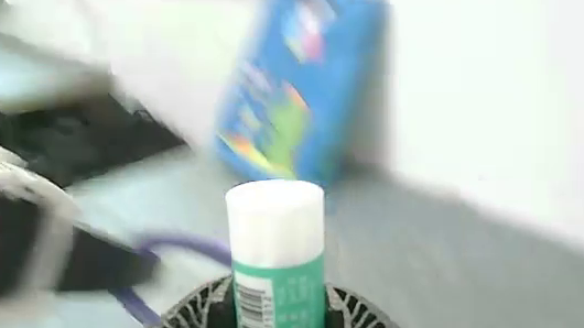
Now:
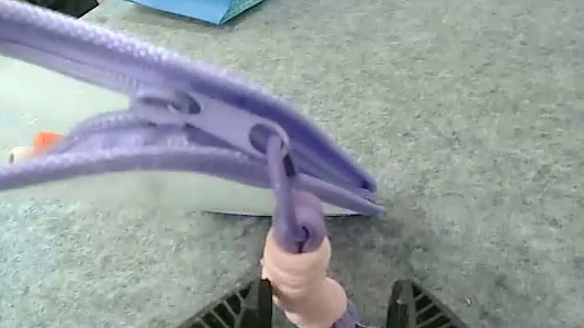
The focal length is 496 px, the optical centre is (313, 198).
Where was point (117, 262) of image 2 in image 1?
out of view
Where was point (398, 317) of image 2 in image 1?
on the gripper
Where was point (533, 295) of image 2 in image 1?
out of view
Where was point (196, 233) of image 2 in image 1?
out of view
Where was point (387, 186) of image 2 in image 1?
out of view
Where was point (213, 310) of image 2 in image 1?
on the gripper
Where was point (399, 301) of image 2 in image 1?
on the gripper
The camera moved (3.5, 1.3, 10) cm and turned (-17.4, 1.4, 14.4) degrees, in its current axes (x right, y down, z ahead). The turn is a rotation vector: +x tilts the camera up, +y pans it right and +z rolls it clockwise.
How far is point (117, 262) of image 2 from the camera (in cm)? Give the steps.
In image 1: out of view, so can't triangulate
Estimated depth: about 30.2 cm
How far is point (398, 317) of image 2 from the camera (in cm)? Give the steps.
In image 1: it moves with the camera, so can't triangulate
Estimated depth: about 11.7 cm
